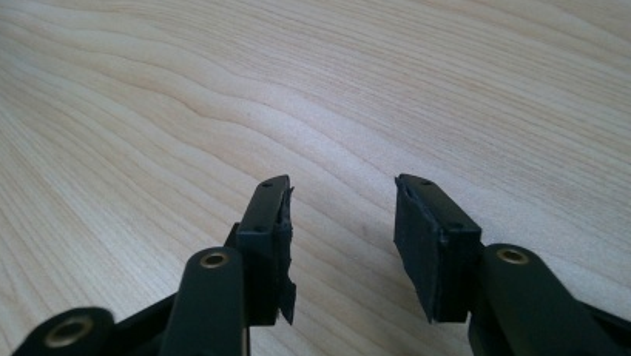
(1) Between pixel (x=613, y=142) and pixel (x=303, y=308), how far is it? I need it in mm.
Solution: Roughly 127 millimetres in a straight line.
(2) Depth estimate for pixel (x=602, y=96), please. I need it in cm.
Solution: Looks like 12.9 centimetres.
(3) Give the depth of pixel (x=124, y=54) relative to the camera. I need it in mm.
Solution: 189 millimetres or so.
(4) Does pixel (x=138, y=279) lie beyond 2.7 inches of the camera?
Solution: Yes
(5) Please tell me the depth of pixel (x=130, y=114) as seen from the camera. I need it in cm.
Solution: That's 16.7 centimetres.
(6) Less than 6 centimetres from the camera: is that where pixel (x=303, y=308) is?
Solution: No
